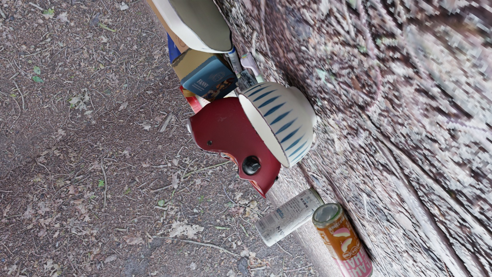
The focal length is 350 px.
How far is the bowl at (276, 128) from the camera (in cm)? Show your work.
Edge pixels: (252, 86), (302, 158)
Physical size ≈ 11.5 cm
Size in pixels = sqrt((302 - 252)^2 + (158 - 86)^2) = 88 px
Depth = focal length * physical size / size in pixels = 350 * 11.5 / 88 = 45.7 cm
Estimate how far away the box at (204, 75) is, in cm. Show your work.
Edge pixels: (188, 49), (222, 98)
Physical size ≈ 12.0 cm
Size in pixels = sqrt((222 - 188)^2 + (98 - 49)^2) = 60 px
Depth = focal length * physical size / size in pixels = 350 * 12.0 / 60 = 70.0 cm
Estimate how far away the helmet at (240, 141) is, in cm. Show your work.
Edge pixels: (205, 105), (265, 197)
Physical size ≈ 23.6 cm
Size in pixels = sqrt((265 - 205)^2 + (197 - 105)^2) = 110 px
Depth = focal length * physical size / size in pixels = 350 * 23.6 / 110 = 75.1 cm
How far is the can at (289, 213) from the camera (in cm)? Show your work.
Edge pixels: (260, 236), (320, 196)
Physical size ≈ 15.2 cm
Size in pixels = sqrt((320 - 260)^2 + (236 - 196)^2) = 72 px
Depth = focal length * physical size / size in pixels = 350 * 15.2 / 72 = 73.9 cm
